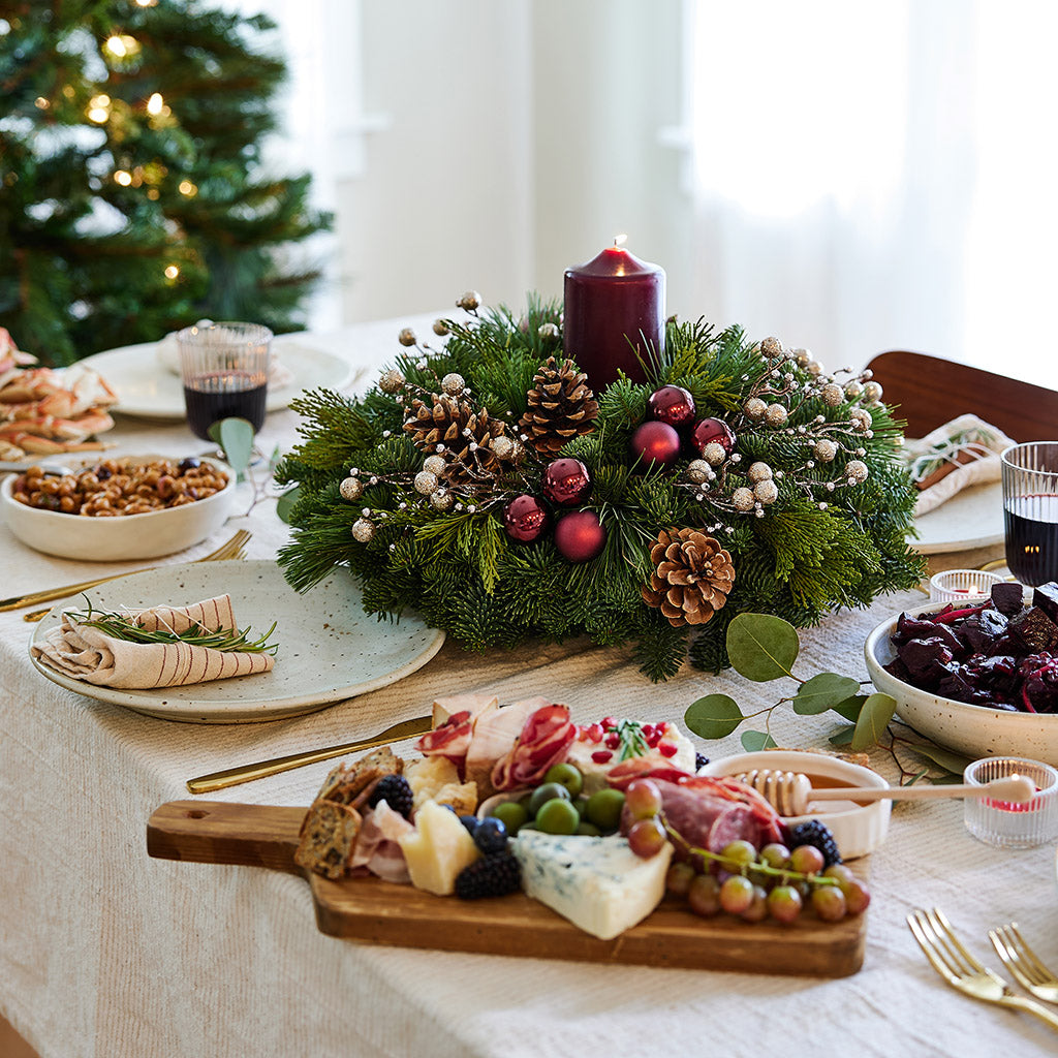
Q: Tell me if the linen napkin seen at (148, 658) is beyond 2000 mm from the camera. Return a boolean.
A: false
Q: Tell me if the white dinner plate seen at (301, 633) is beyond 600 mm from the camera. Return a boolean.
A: true
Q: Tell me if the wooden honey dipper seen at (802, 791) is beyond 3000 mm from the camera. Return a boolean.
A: false
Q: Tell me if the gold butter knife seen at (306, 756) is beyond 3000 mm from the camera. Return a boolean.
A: false
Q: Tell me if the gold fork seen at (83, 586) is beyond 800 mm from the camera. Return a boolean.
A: true
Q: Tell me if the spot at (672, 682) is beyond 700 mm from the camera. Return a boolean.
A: true
